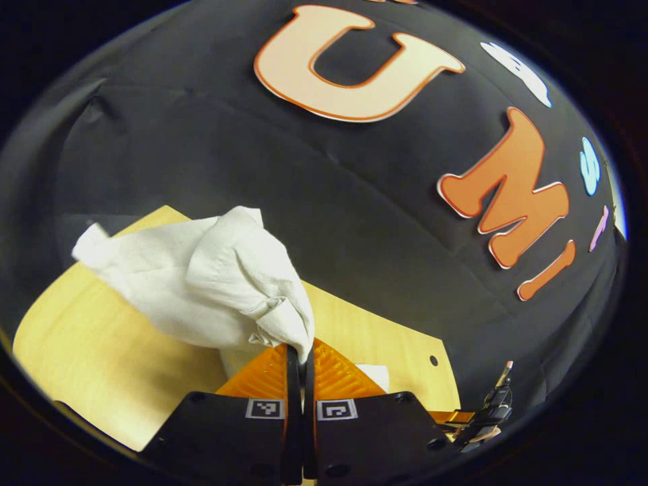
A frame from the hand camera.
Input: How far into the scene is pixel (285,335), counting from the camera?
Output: 4.5 in
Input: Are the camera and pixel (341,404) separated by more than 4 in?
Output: No
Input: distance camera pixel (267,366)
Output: 3.9 in
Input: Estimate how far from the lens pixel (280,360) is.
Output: 4.1 in
